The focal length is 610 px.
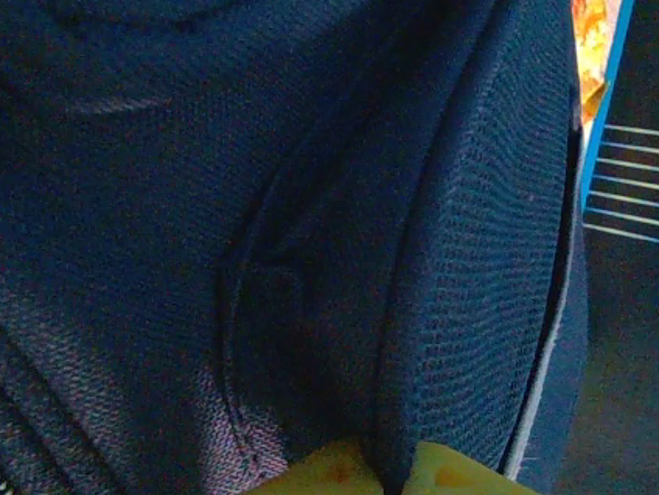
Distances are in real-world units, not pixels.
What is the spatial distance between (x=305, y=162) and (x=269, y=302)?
0.03 meters

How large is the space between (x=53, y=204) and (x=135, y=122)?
0.01 m

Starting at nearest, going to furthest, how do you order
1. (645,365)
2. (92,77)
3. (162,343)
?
(92,77), (162,343), (645,365)

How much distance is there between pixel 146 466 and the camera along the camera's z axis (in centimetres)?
9.8

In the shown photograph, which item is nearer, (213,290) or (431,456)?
(431,456)

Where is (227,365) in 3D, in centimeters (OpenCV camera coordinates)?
(-1.7, 2.0, 10.4)

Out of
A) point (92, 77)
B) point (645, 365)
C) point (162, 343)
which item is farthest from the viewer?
point (645, 365)

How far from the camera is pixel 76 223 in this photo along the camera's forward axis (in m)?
0.08

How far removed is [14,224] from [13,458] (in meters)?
0.03

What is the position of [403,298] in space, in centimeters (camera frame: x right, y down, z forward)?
(1.1, 0.7, 8.8)

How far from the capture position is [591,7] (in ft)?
1.30

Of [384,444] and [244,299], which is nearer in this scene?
[384,444]

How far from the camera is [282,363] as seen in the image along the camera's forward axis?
4.20 inches

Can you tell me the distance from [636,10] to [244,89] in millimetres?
681

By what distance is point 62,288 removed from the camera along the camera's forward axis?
3.24 inches

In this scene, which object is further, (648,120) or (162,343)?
(648,120)

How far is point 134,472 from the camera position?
3.82 inches

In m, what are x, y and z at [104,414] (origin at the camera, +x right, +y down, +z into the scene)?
(-0.033, 0.025, 0.091)

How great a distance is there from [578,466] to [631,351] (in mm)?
148

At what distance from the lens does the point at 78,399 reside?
8.8cm

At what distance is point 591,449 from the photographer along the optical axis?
0.65 meters

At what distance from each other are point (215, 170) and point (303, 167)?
1.8cm

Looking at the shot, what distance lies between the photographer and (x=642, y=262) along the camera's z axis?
621 mm
